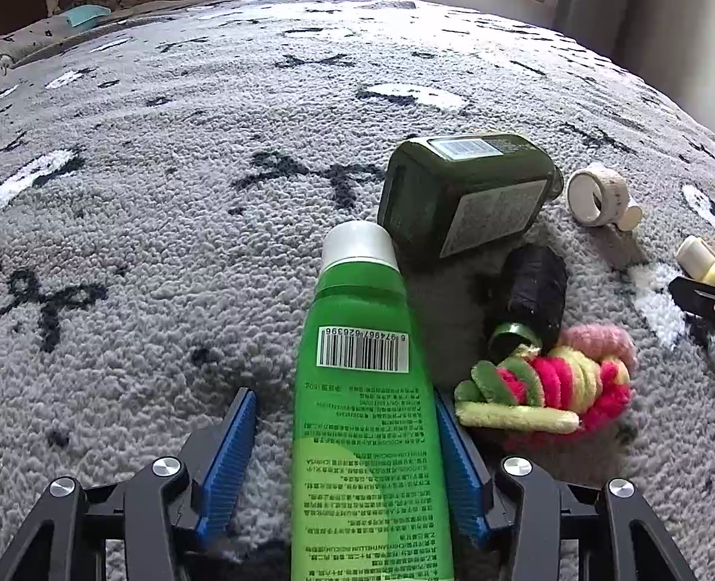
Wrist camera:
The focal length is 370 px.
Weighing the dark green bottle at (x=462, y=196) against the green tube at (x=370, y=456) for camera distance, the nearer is the green tube.
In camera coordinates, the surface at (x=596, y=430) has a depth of 4.2 inches.
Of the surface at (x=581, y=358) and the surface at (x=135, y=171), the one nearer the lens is the surface at (x=581, y=358).
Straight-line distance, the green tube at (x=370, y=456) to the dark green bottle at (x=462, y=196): 3.4 inches.
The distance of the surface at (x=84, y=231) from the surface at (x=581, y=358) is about 8.9 inches.
